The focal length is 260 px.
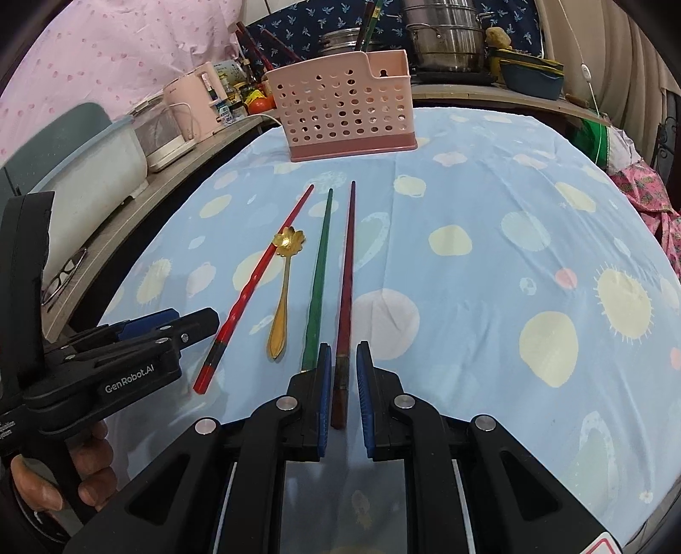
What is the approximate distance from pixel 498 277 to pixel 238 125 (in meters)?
0.722

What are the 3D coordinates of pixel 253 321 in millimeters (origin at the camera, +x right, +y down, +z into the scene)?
(-63, 24, 178)

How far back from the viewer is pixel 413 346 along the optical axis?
0.140 meters

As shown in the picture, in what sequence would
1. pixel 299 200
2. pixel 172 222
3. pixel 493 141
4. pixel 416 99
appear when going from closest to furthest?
pixel 299 200
pixel 493 141
pixel 172 222
pixel 416 99

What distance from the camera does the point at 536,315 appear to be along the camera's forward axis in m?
0.130

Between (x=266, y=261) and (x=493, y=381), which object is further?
(x=266, y=261)

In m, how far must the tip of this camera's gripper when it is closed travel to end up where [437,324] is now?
0.058

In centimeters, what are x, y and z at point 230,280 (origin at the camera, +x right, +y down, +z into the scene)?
(-9.6, -0.5, 21.3)

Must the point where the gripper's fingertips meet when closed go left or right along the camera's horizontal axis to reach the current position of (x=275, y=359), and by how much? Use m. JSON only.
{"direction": "left", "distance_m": 0.042}

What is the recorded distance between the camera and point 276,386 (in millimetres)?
142

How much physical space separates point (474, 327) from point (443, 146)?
274mm

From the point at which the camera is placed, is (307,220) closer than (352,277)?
No

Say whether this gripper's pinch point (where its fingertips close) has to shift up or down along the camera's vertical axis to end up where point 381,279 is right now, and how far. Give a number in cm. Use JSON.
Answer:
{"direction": "up", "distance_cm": 4.1}

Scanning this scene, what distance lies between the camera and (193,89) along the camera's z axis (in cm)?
52.5

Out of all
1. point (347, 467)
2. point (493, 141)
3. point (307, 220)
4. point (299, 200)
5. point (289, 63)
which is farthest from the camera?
point (289, 63)

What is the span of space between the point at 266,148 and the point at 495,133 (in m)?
0.407

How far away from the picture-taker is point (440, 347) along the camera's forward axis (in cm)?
13.6

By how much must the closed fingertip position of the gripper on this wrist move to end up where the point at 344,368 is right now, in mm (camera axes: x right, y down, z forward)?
(0, 8, 9)

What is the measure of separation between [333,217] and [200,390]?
181 mm

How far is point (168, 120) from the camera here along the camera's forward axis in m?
0.548

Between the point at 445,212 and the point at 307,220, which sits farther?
the point at 307,220

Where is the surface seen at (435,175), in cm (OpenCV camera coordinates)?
(9.9, -11.7, 25.0)

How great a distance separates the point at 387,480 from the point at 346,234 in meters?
0.179

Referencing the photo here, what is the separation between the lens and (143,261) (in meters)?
0.289

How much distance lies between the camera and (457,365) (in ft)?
0.415

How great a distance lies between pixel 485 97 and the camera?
0.479 m

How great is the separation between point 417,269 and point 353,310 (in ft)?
0.172
